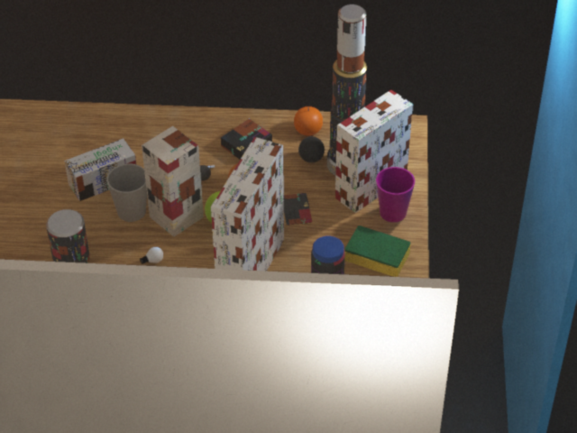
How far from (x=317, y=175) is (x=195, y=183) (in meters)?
0.302

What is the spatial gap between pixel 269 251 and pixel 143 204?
0.291 m

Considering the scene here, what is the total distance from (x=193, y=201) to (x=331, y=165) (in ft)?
1.044

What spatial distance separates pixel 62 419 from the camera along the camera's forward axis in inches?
94.21

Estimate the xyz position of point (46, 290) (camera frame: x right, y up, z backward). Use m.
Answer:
(-0.380, -0.117, -2.142)

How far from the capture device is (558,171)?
2.689m

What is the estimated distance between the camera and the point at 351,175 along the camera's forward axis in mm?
2757

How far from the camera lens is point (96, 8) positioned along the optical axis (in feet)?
14.733

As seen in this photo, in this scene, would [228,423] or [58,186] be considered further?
[58,186]

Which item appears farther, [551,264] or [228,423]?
[551,264]

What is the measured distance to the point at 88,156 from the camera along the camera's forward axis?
283.8 centimetres

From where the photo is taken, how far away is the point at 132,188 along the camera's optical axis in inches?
111.08

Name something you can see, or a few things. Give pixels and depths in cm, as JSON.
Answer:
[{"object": "cup", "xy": [394, 193], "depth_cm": 272.7}, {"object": "sponge", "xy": [377, 251], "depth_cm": 270.0}]

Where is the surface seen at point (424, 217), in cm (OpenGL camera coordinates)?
(28.0, -0.3, -281.0)

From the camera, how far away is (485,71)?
426.1cm

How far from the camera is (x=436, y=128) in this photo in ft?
13.389

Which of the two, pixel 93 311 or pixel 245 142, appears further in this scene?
pixel 245 142

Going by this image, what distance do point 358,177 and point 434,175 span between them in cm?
123.0
